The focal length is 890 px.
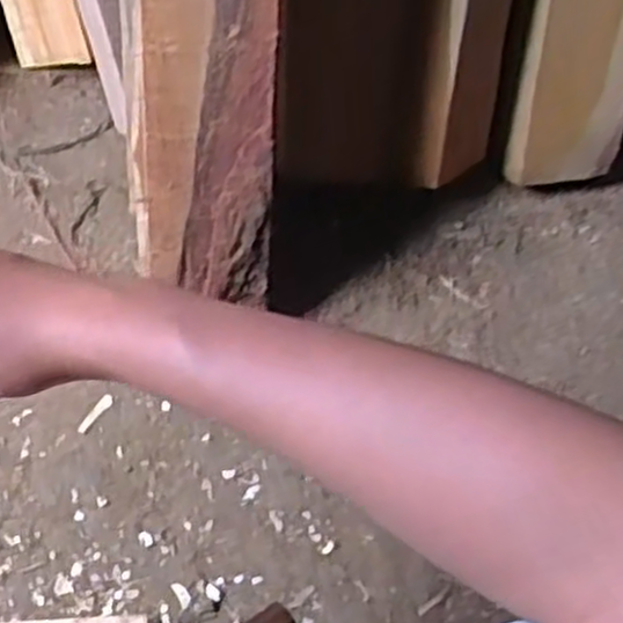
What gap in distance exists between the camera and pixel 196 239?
0.821 metres

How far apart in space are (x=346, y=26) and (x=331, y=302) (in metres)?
0.277

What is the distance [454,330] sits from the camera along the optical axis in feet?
3.081

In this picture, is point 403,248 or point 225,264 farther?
point 403,248

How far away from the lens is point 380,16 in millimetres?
930

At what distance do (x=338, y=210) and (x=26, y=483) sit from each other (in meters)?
0.447

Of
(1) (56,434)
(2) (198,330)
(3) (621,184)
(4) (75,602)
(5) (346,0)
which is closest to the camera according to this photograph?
(2) (198,330)

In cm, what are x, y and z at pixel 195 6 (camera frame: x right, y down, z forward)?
(-9.5, -24.2, 74.1)

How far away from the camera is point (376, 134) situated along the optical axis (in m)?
0.969

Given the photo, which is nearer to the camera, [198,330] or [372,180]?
[198,330]

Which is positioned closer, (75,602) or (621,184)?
(75,602)

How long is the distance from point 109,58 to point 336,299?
35.6cm

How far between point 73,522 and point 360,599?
0.854 feet

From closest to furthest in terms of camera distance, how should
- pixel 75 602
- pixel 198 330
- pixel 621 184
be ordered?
1. pixel 198 330
2. pixel 75 602
3. pixel 621 184

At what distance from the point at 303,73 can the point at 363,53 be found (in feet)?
0.216

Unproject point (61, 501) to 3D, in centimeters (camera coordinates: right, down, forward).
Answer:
(-22.3, 17.0, 76.6)

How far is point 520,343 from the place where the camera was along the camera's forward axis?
942mm

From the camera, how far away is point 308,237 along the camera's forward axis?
3.310ft

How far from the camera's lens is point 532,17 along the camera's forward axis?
0.985 meters

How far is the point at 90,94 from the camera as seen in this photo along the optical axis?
1.073 metres

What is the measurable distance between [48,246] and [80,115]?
0.199 meters

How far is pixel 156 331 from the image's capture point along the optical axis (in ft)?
1.225

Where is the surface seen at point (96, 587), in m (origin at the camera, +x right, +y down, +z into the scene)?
(-0.183, 0.235, 0.723)
